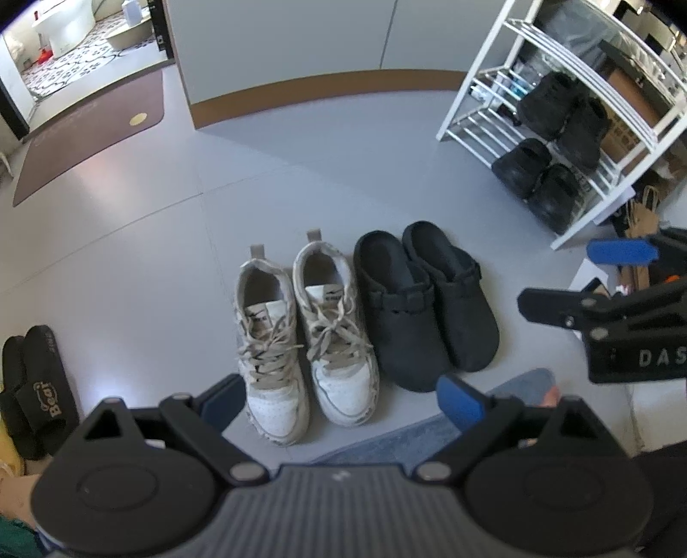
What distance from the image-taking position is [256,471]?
61 millimetres

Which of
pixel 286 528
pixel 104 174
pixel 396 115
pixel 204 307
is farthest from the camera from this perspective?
pixel 396 115

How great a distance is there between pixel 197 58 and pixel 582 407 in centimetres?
76.2

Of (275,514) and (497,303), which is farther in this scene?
(497,303)

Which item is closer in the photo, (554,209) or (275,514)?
(275,514)

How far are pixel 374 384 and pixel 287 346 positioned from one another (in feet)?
0.492

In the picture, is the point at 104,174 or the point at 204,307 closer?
the point at 204,307

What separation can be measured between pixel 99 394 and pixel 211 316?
27.8 cm

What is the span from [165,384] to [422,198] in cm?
62.8

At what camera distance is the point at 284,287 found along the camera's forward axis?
46.7 cm

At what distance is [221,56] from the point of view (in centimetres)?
48.4

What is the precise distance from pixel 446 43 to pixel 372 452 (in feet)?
3.272

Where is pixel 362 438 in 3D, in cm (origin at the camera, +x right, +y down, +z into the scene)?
(3.4, 22.1, 48.4)

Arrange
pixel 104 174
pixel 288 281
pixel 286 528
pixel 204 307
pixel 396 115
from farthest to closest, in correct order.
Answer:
1. pixel 396 115
2. pixel 104 174
3. pixel 204 307
4. pixel 288 281
5. pixel 286 528

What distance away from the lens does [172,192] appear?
0.590 metres

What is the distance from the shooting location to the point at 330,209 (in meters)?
0.613

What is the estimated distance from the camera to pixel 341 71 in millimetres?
647

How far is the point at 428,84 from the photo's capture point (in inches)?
30.58

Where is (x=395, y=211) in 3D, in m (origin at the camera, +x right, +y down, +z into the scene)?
(0.112, -0.187, 0.630)

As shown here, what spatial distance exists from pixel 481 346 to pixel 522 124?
0.833m

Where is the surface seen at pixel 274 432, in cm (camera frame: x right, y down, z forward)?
(-9.6, 18.6, 42.3)

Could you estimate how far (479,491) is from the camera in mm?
52

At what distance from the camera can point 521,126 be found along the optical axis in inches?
31.82
